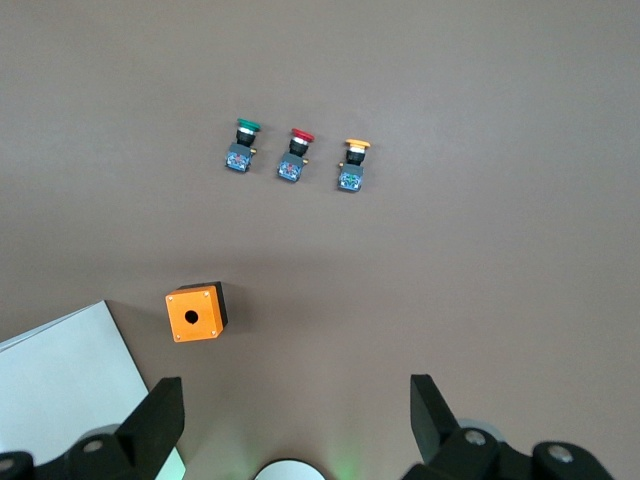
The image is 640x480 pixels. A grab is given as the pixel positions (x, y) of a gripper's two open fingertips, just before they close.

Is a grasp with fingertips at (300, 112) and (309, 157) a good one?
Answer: No

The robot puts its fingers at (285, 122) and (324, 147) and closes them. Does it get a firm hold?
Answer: Yes

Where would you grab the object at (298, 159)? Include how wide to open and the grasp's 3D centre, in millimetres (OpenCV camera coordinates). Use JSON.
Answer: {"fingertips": [[280, 149], [313, 163]], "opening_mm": 57, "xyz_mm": [-40, -135, 617]}

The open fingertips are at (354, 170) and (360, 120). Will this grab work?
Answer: No

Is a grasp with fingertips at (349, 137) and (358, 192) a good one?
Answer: Yes

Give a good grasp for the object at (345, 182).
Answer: [[337, 162], [369, 169]]

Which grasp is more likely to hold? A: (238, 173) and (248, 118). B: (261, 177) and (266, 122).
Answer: A

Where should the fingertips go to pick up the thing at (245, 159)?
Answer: [[230, 140], [262, 152]]

